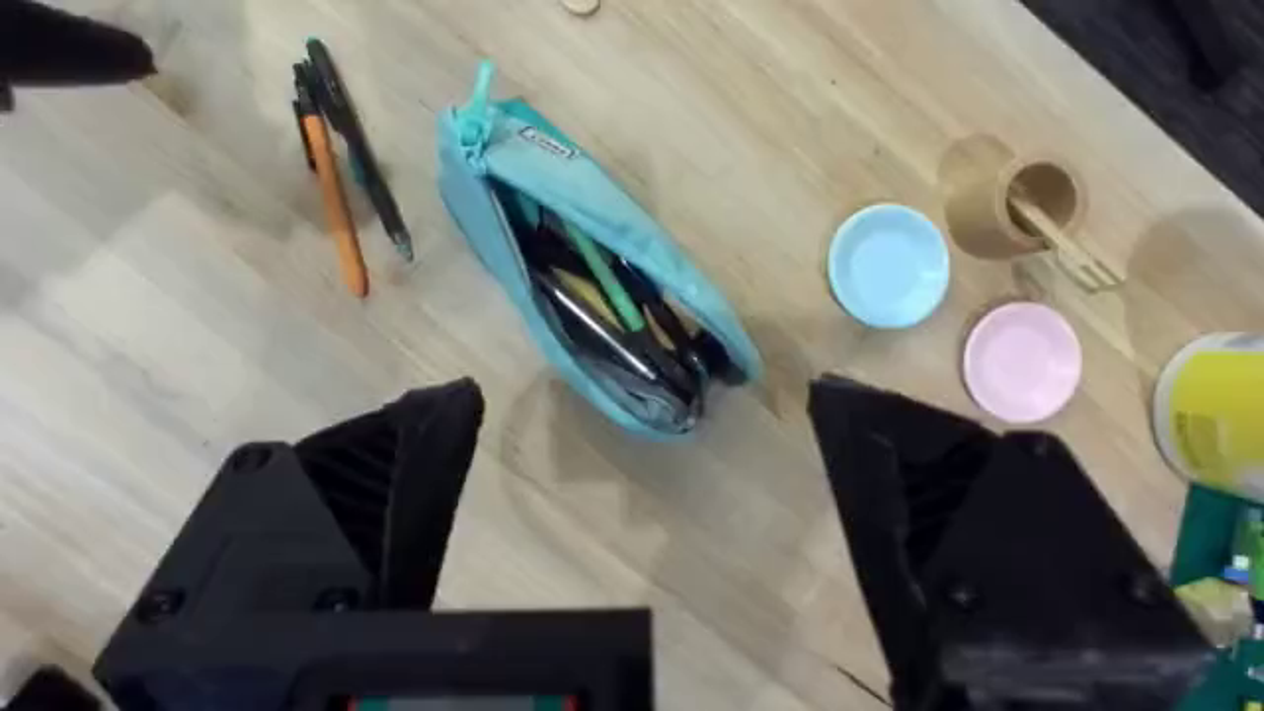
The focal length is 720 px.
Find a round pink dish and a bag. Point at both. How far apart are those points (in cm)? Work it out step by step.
Round pink dish: pixel (1024, 358), depth ≈ 47.7 cm
Bag: pixel (524, 184), depth ≈ 36.5 cm
Offset across the image ≈ 32.5 cm
Depth offset = 47.7 − 36.5 = 11.2 cm
Total distance = √(offset across the image² + depth offset²) = √(32.5² + 11.2²) = 34.4 cm
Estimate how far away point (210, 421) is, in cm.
45.4
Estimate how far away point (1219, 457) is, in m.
0.440
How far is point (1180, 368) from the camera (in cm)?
47.2
